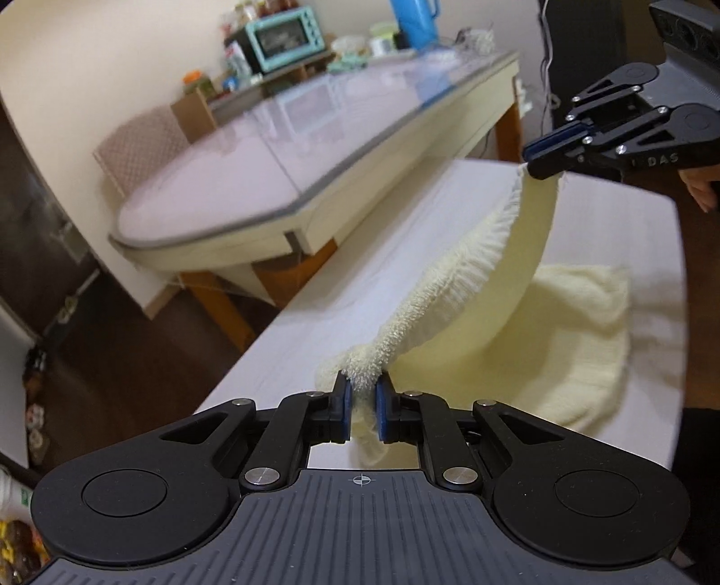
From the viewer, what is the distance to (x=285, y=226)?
1.086ft

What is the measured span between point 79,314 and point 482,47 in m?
3.07

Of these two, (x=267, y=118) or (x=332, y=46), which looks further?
(x=332, y=46)

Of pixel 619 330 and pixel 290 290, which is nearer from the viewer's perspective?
pixel 619 330

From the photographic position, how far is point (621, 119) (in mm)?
158

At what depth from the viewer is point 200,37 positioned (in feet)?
4.03

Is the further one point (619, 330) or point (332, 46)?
point (332, 46)

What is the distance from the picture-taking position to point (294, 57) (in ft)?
4.68

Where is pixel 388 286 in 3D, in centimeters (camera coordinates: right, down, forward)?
(2.8, -1.1, 34.1)

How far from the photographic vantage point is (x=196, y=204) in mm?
434

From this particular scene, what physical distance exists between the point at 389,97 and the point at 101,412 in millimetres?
1797

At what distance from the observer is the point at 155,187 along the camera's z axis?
640 mm

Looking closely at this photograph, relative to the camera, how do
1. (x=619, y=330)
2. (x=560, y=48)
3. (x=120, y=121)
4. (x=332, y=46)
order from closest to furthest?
(x=619, y=330) < (x=560, y=48) < (x=332, y=46) < (x=120, y=121)

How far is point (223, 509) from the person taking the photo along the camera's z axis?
0.05 meters

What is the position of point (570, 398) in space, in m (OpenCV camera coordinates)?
(0.149, 0.071, 0.198)

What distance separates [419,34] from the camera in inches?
30.75

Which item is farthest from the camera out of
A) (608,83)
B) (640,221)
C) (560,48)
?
(560,48)

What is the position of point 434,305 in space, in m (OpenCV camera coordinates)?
(0.036, 0.004, 0.160)

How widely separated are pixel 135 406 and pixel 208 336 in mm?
498

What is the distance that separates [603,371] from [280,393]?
275mm

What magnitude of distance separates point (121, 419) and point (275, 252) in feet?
4.73

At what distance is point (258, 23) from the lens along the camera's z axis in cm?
119.4

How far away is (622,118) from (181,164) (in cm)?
85.1
